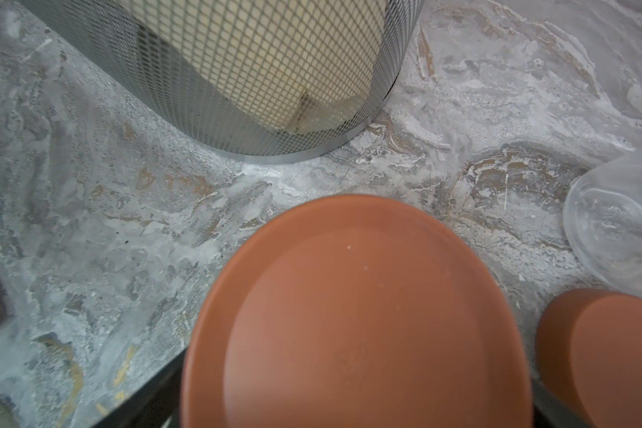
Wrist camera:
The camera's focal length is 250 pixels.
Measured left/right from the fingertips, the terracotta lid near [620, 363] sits 16 cm to the right.
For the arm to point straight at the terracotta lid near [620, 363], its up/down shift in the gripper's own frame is 6 cm down.
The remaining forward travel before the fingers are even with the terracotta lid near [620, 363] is 3 cm.
